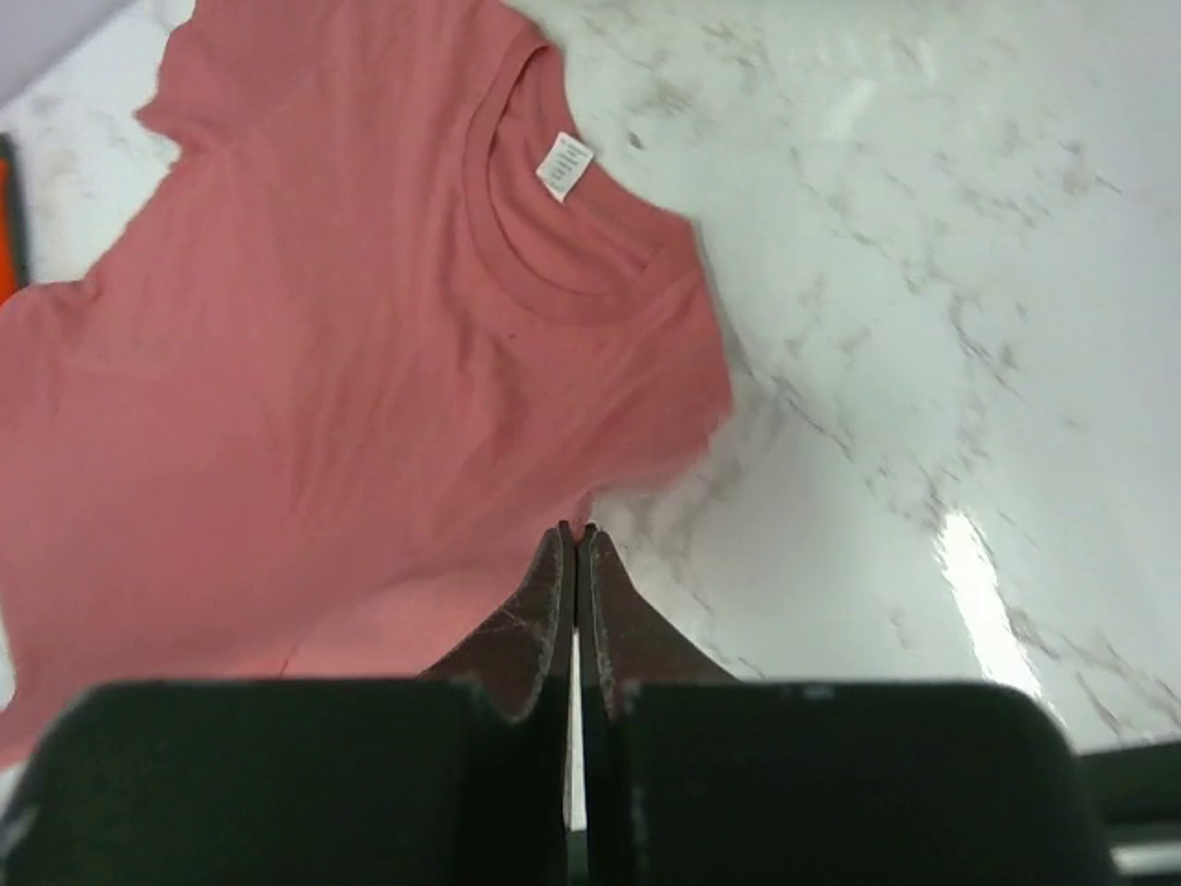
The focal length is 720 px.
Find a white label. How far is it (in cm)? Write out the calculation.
Location: (567, 157)
Opposite edges: (549, 189), (578, 142)
Span in the image = sqrt((578 - 549)^2 + (189 - 142)^2) = 55 px
True span ≈ 3.2 cm
Depth = focal length * true span / span in the image = 720 * 3.2 / 55 = 41.9 cm
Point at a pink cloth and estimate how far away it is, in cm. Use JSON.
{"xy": [301, 429], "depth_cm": 48.2}
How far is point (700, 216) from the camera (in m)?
0.390
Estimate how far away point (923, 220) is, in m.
0.345
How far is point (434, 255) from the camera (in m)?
0.448
